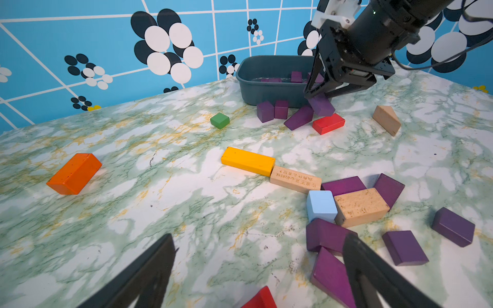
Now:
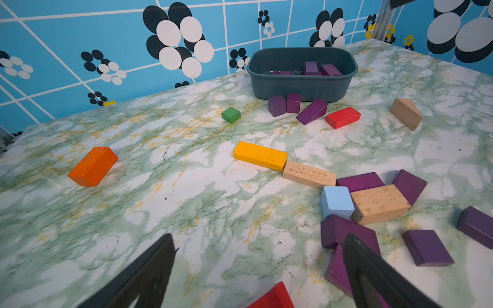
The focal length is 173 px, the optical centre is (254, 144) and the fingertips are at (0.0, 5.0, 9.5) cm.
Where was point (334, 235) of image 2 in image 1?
[318, 239]
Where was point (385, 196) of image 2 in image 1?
[366, 199]
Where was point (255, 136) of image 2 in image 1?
[244, 142]
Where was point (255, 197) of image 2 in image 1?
[243, 203]
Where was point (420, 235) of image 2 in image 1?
[398, 236]
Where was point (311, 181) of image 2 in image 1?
[297, 185]
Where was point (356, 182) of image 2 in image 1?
[340, 186]
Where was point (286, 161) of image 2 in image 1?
[273, 166]
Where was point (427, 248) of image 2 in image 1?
[405, 248]
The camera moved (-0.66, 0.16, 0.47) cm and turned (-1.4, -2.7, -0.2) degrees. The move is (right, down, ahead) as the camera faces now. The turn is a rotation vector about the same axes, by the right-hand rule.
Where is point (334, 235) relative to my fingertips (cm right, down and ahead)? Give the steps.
Same point in image 1: (318, 239)
Lens distortion: small
Without the rotation = (318, 239) rotated by (1.4, 2.7, 0.2) degrees = (326, 236)
Shift in x = 326 - 334 = -8 px, too small to triangulate
Depth by eye ~ 19.5 cm
Right of the camera ~ 8.9 cm
Down from the camera ~ 9.7 cm
Offset = (right, down, depth) - fingertips = (8.9, 9.7, 19.5) - (0.0, 5.0, 9.5) = (8.9, 4.7, 10.0) cm
If I closed now, would that point be between the fingertips? no
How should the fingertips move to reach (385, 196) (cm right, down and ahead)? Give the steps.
Same point in image 1: (366, 199)
Lens distortion: small
Without the rotation = (366, 199) rotated by (1.4, 2.7, 0.2) degrees = (377, 196)
Shift in x = 377 - 385 = -8 px, too small to triangulate
Depth by eye ~ 21.4 cm
Right of the camera ~ 16.1 cm
Down from the camera ~ 6.1 cm
Offset = (right, down, depth) - fingertips = (16.1, 6.1, 21.4) - (0.0, 5.0, 9.5) = (16.1, 1.1, 11.9) cm
If I closed now, would that point be between the fingertips? no
